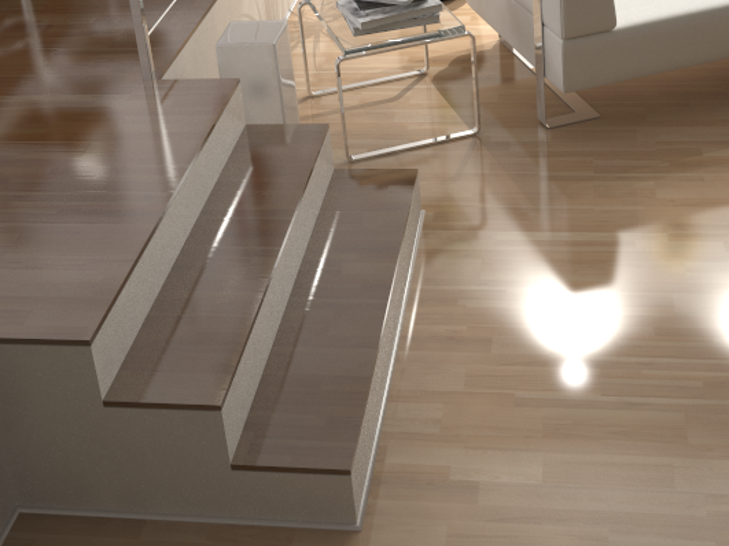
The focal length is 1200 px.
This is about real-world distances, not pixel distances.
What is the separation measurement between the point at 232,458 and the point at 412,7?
173 centimetres

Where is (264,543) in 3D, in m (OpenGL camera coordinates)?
(-0.20, -0.54, -2.63)

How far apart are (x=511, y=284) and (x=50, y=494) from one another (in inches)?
50.1

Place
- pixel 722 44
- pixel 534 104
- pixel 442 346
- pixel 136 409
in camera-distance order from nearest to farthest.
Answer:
pixel 136 409, pixel 442 346, pixel 722 44, pixel 534 104

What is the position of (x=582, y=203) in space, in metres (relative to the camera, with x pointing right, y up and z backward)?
(0.64, 0.20, -3.58)

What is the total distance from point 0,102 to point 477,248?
1.43m

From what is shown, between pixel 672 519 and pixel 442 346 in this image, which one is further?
pixel 442 346

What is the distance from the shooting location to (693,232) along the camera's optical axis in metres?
3.40

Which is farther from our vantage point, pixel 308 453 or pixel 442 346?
pixel 442 346

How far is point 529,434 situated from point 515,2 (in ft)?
5.54

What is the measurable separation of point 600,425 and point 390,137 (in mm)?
1493

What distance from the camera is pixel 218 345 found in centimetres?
268

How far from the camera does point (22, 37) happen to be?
3.86 m

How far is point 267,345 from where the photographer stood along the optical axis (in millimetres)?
2864

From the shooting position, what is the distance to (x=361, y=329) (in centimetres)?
293

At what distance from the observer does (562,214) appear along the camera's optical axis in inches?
139

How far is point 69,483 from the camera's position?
2707mm

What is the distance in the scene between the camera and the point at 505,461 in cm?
275

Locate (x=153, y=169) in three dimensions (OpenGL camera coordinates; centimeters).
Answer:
(-53, 26, -304)

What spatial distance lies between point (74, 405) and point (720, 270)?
169cm

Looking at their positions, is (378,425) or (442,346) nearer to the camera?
(378,425)

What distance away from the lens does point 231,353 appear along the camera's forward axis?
2652 millimetres

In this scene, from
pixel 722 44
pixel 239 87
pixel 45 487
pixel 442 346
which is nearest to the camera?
pixel 45 487
